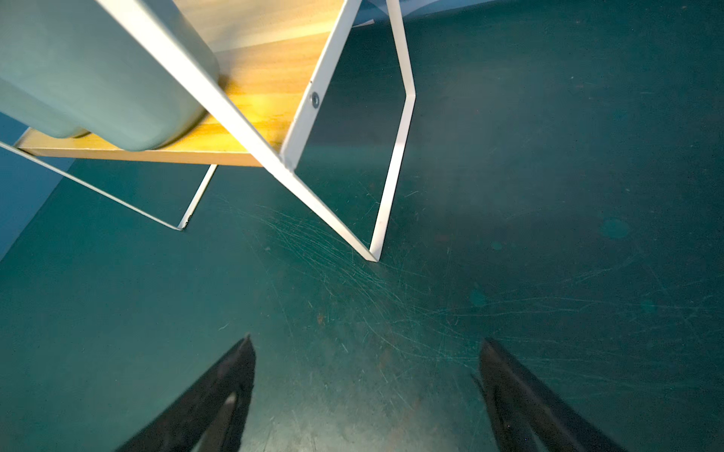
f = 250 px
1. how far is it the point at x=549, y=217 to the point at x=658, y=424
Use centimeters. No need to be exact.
14 centimeters
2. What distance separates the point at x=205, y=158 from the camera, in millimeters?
140 millimeters
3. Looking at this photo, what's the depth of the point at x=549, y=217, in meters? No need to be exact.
0.22 meters
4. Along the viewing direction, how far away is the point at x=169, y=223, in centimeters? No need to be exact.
37 centimeters
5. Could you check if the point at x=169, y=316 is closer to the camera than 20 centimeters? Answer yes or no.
No
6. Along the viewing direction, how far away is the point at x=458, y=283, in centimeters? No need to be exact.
22 centimeters
